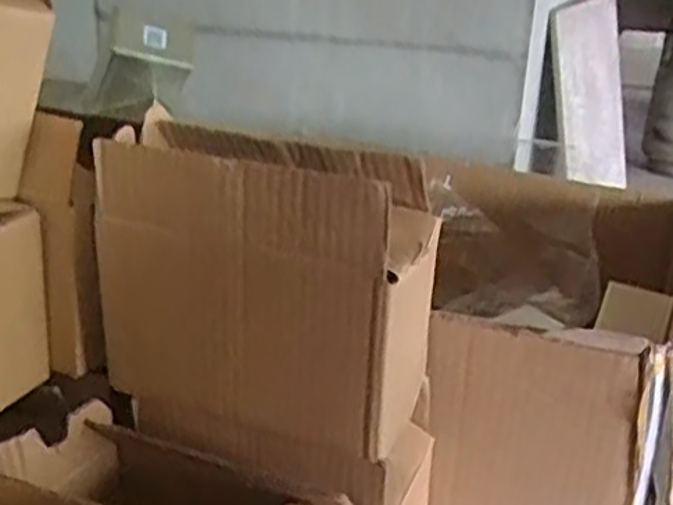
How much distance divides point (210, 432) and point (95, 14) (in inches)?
34.12

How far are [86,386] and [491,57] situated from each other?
25.84 inches

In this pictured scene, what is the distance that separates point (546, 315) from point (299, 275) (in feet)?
1.101

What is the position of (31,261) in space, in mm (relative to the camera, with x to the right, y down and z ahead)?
(-183, 5, 513)

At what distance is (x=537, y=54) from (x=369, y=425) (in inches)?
27.80

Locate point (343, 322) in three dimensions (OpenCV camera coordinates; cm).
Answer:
(0.4, 3.7, 45.2)

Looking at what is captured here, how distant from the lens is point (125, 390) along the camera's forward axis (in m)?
0.531

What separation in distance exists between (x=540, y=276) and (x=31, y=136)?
20.12 inches

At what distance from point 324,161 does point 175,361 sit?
14.4 cm

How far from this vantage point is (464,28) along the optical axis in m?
0.969

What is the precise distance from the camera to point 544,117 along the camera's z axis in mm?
1158

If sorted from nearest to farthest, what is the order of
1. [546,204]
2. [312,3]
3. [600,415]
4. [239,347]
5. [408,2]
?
[239,347]
[600,415]
[546,204]
[408,2]
[312,3]

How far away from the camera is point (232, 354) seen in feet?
1.587

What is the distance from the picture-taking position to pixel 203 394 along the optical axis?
502 mm

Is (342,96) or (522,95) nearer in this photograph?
(522,95)

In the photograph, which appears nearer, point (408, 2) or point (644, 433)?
point (644, 433)

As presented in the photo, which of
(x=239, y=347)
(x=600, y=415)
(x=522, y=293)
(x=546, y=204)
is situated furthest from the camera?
(x=546, y=204)

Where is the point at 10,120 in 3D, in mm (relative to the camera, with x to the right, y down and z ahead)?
(-193, -78, 505)

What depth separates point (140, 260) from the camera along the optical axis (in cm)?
47.6

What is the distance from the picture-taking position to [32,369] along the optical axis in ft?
1.744

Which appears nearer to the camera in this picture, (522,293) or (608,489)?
(608,489)

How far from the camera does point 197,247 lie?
46.1cm

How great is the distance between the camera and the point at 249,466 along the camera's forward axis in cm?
51.1
